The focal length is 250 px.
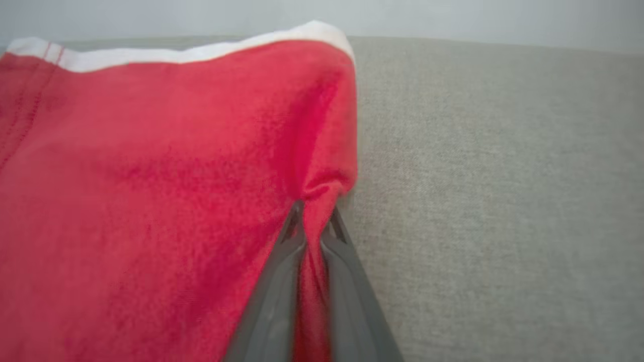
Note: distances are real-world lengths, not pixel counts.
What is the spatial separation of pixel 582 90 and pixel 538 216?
0.133 metres

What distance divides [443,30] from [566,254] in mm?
366

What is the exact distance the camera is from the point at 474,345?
8.7cm

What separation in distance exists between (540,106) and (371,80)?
0.114 meters

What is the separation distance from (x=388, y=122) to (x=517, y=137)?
0.075m

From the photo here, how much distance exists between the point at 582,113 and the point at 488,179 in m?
0.097

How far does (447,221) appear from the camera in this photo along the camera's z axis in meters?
0.113

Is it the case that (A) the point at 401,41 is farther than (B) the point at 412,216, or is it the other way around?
(A) the point at 401,41

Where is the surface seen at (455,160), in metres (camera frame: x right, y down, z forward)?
(0.072, -0.021, 0.132)

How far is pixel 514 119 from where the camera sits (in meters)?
0.148

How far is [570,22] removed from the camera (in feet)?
0.986

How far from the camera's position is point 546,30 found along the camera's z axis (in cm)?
31.4

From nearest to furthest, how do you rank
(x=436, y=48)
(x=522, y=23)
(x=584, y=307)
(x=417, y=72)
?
1. (x=584, y=307)
2. (x=417, y=72)
3. (x=436, y=48)
4. (x=522, y=23)

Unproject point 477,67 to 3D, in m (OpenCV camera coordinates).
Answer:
(0.121, -0.104, 0.188)

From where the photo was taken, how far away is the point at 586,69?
18.1 cm

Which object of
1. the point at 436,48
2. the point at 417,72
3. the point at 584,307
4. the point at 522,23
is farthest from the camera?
the point at 522,23

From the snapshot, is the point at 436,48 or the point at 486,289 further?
the point at 436,48

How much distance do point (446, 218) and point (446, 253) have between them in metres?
0.018

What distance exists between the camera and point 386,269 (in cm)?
10.3

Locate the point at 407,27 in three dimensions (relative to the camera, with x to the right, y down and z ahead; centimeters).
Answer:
(12.2, -25.0, 34.8)

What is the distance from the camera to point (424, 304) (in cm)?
9.5

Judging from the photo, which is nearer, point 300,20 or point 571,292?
point 571,292

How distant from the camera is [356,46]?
0.222 metres
